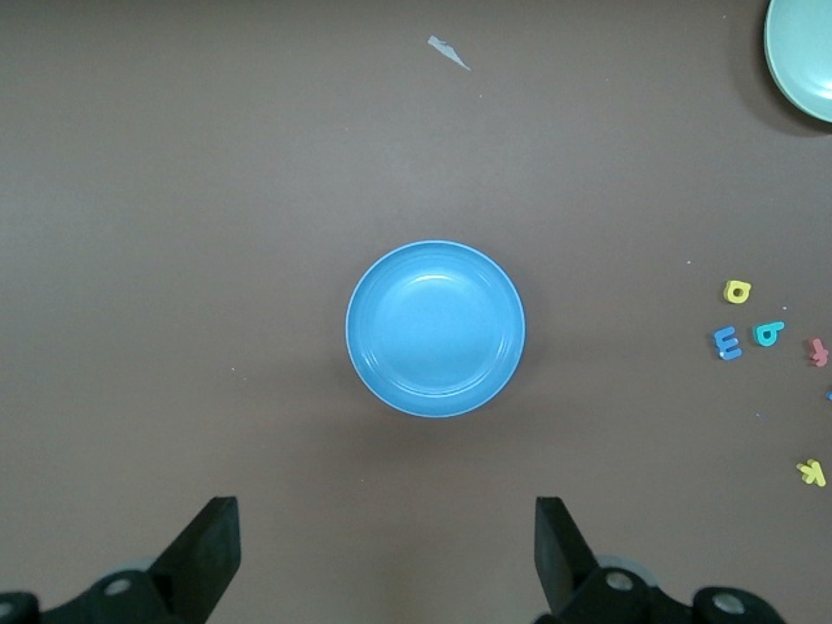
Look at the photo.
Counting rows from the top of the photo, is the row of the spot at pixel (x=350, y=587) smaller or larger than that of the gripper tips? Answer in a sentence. The row number is larger for the spot at pixel (x=350, y=587).
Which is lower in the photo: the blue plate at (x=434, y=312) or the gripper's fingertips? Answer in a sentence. In the photo, the gripper's fingertips appear lower than the blue plate at (x=434, y=312).
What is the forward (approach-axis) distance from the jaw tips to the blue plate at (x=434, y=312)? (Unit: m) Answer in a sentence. The gripper's remaining advance to be level with the blue plate at (x=434, y=312) is 0.407 m.
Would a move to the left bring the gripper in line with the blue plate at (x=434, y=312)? No.
